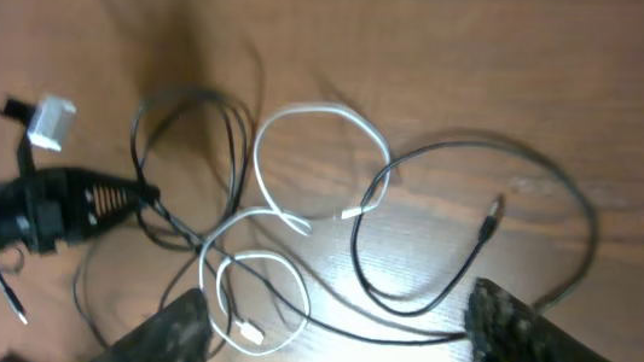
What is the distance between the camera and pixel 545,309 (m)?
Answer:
0.322 metres.
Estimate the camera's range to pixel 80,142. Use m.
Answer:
0.551 metres.
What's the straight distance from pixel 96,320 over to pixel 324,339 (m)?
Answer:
0.368 metres.
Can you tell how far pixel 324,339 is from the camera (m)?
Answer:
0.414 metres.
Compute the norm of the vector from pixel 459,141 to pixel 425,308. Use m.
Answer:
0.157 metres.
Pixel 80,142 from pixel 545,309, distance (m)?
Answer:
0.595 metres.
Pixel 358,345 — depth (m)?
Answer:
0.398 metres.
